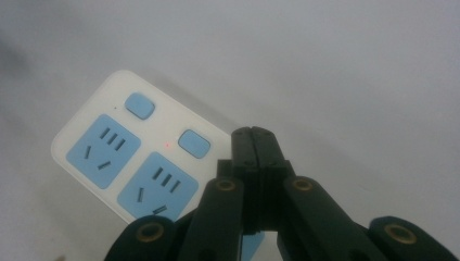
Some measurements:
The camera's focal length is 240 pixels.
Operator: To grasp the blue button at 139,106, what opening width is needed, in cm?
Robot: 1.2
Operator: Please determine how far apart the power strip at 136,146 and the blue button at 139,106 are. Give it in cm.
Robot: 2.5
Operator: how far away is the blue button at 139,106 from the camera in this shot
Give it in cm.
Robot: 14.3
